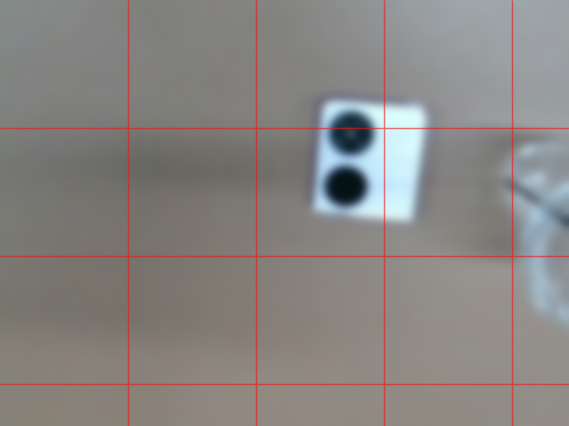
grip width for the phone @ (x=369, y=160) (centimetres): 7.7
